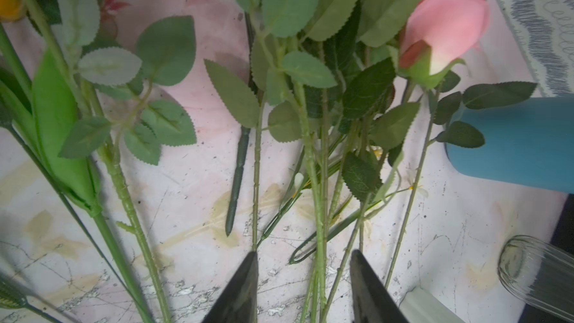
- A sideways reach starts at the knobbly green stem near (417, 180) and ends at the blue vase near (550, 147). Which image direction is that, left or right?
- right
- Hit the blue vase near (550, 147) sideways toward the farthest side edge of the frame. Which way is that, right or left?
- left
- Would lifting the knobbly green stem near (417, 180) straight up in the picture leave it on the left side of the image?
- no
